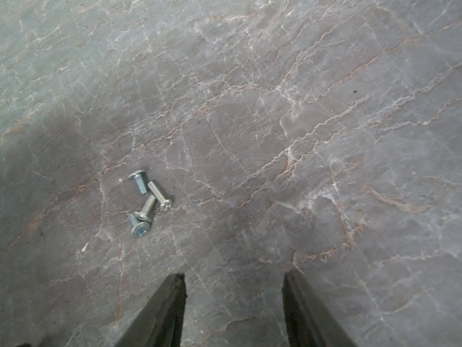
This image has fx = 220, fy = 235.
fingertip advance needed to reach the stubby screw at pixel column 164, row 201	5.4 cm
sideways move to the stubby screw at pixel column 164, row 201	left: 4.5 cm
